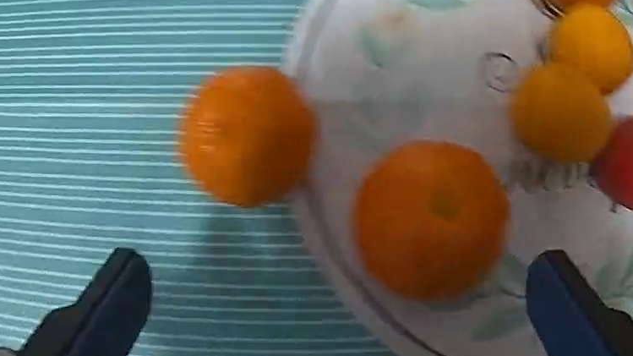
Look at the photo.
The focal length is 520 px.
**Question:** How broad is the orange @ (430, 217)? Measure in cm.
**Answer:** About 4 cm

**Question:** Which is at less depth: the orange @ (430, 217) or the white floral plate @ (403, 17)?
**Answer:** The orange

